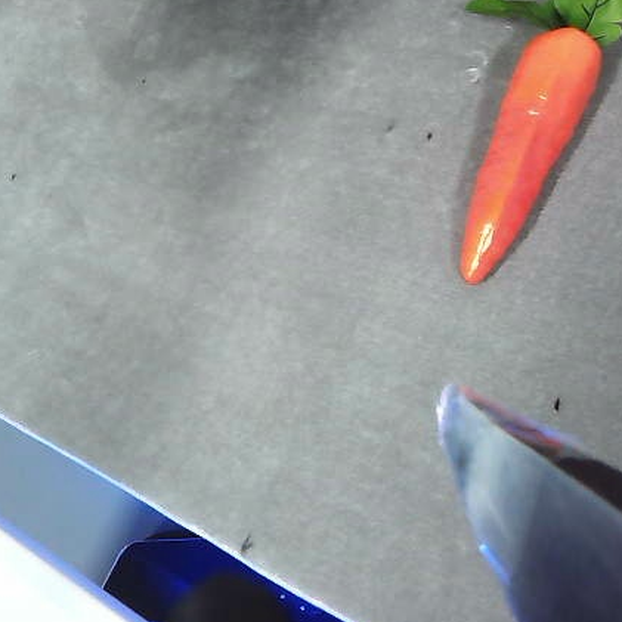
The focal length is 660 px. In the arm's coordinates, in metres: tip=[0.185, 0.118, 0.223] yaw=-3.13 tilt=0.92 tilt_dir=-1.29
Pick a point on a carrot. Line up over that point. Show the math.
Carrot: pixel (554, 79)
Where the gripper would land: (364, 542)
Error right in the image ≈ 0.122 m
Error up in the image ≈ 0.206 m
Image right, in the arm's axes = (cos(yaw), sin(yaw)) = (cos(-3.13), sin(-3.13)) = (-1.000, -0.012)
Image up, in the arm's axes = (-sin(yaw), cos(yaw)) = (0.012, -1.000)
Move = error right × image right + error up × image up = 0.122 × (-1.000, -0.012) + 0.206 × (0.012, -1.000) = (-0.120, -0.207) m
Target = tip + move = (0.185, 0.118) + (-0.120, -0.207) = (0.065, -0.089) m
Length of the move = √((-0.120)² + (-0.207)²) = 0.239 m
Lined up already (within 0.02 m)? 0.239 ≥ 0.02, so no
